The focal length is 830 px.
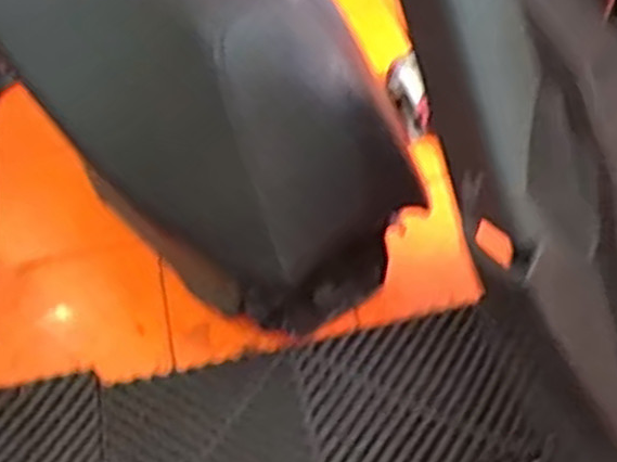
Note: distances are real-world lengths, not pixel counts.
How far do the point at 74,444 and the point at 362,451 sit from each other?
277 millimetres

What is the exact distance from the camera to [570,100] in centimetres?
46.3

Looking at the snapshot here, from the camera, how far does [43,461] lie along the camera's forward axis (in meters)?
0.784

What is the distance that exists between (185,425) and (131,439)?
0.174 ft

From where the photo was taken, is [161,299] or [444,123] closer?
[444,123]

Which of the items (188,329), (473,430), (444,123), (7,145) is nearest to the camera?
(444,123)

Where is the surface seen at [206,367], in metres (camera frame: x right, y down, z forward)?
(-0.104, 0.139, 0.845)

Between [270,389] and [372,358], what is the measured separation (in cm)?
11.0

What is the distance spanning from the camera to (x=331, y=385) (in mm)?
834

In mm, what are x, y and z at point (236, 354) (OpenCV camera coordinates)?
(-73, 127, 852)

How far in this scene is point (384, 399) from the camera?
32.19 inches

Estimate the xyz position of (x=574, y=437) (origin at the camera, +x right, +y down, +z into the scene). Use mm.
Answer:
(249, 193, 760)

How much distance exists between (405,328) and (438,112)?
325mm

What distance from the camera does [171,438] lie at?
80.3 centimetres

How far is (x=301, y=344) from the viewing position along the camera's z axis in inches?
34.01

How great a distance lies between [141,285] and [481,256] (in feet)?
1.522

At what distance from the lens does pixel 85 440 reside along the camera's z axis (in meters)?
0.798

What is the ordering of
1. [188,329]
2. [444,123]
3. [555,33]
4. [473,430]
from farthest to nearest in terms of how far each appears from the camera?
[188,329]
[473,430]
[444,123]
[555,33]

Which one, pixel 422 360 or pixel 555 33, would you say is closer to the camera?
pixel 555 33

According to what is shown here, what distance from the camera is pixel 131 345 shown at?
91.0 centimetres

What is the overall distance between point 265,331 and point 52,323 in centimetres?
24.2

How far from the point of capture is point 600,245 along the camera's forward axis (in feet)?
1.512

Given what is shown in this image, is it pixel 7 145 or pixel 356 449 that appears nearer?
pixel 356 449
